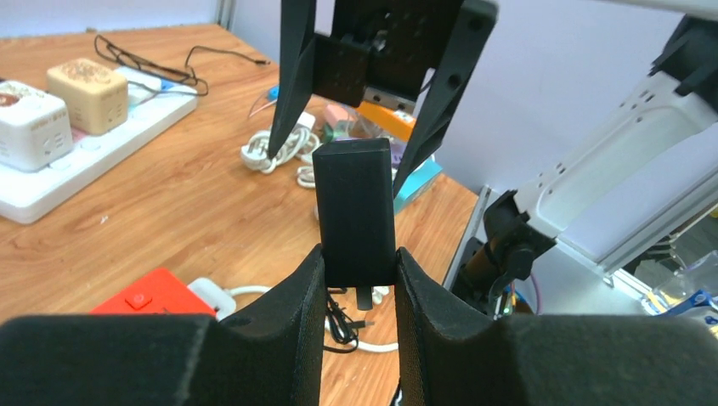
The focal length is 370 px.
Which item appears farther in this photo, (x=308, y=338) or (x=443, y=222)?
(x=443, y=222)

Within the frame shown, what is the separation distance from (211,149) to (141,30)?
358mm

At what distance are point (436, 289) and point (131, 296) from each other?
23.7 centimetres

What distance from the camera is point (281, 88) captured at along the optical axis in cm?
23.3

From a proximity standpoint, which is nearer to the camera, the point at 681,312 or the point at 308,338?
the point at 308,338

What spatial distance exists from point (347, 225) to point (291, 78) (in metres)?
0.146

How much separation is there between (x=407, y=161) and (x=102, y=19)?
0.709m

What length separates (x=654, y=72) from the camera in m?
0.359

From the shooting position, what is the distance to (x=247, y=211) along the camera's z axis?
0.476 metres

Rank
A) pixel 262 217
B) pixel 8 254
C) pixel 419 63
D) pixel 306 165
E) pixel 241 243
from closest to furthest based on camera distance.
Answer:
pixel 419 63, pixel 8 254, pixel 241 243, pixel 262 217, pixel 306 165

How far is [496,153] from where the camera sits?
29.76 inches

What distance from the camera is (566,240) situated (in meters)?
0.749

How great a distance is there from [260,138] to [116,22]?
42.0 centimetres

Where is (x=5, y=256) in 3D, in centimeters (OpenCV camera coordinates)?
(-31.2, 4.8, 32.5)

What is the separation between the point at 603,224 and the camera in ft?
2.320

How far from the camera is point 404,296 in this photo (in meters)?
0.108

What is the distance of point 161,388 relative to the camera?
0.032 meters

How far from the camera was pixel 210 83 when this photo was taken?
25.83 inches

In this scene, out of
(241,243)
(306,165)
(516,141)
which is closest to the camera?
(241,243)

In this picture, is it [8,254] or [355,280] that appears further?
[8,254]

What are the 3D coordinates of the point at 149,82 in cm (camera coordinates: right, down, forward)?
(-29.1, -16.7, 51.1)

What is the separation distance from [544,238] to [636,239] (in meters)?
0.390

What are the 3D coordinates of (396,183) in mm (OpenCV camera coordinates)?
(24, -12, 233)
